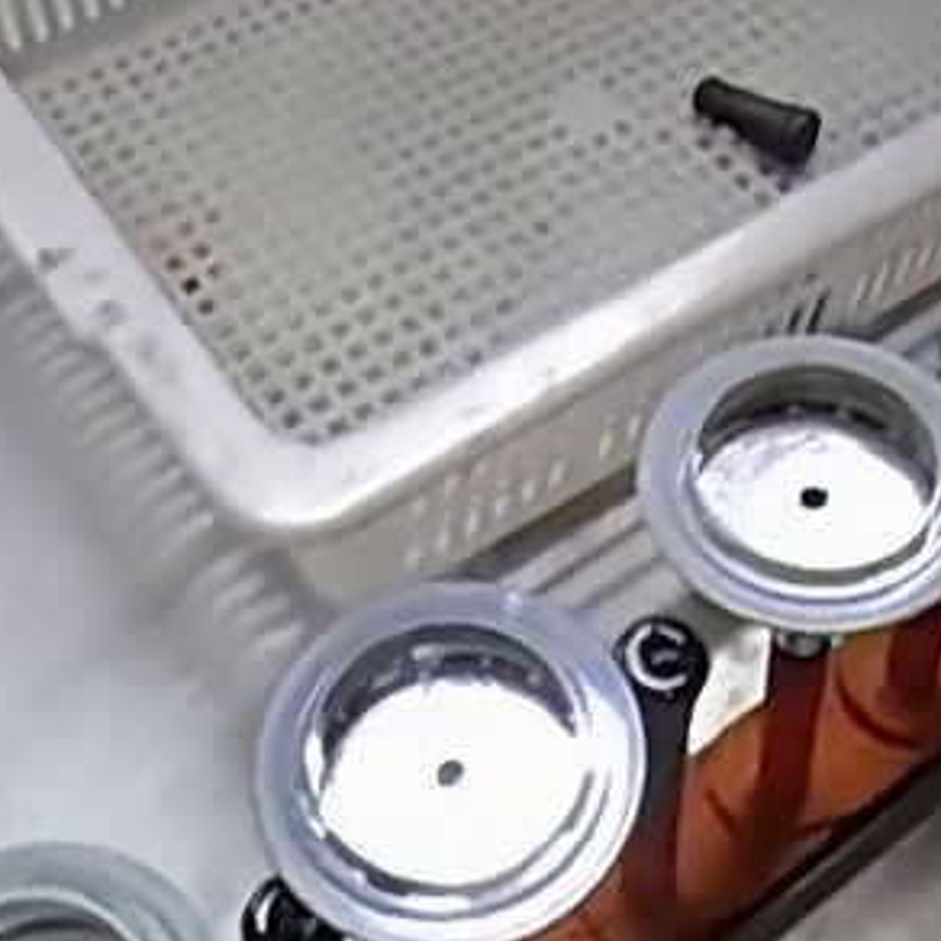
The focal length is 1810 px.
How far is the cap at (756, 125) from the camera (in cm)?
74.0
